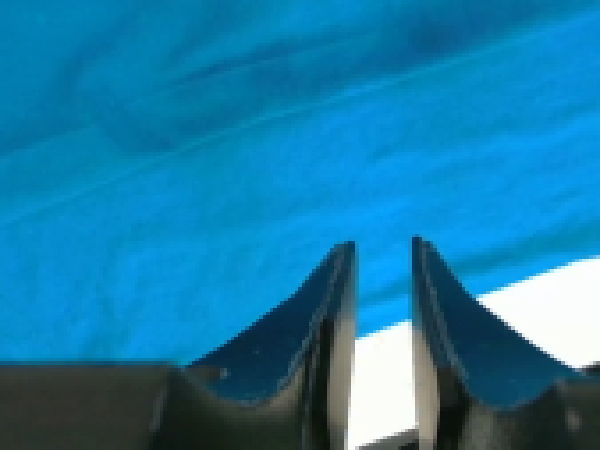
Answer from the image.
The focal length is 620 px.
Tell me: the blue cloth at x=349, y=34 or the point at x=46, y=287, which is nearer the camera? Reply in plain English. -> Looking at the blue cloth at x=349, y=34 and the point at x=46, y=287, what sits nearer the lens is the blue cloth at x=349, y=34.
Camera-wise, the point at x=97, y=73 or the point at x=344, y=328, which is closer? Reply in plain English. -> From the camera's viewpoint, the closer of the point at x=97, y=73 and the point at x=344, y=328 is the point at x=344, y=328.
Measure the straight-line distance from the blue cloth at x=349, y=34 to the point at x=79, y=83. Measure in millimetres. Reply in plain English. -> Measured point to point, the blue cloth at x=349, y=34 and the point at x=79, y=83 are 71 millimetres apart.
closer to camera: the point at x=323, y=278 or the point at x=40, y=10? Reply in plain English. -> Comparing how far the point at x=323, y=278 and the point at x=40, y=10 are from the camera, the nearer is the point at x=323, y=278.
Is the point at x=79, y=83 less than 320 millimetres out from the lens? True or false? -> true
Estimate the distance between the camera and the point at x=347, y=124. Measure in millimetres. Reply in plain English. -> From the lens, the point at x=347, y=124 is about 188 millimetres away.
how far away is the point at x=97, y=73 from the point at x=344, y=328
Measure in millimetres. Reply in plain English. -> As the crow flies, the point at x=344, y=328 to the point at x=97, y=73 is 100 millimetres.
